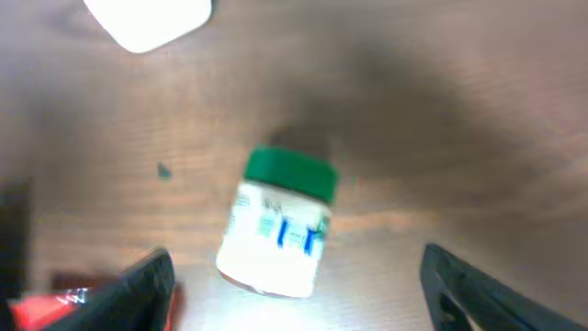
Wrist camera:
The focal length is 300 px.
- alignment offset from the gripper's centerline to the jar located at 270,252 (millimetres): 13 to the left, 50 down
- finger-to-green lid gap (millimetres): 101
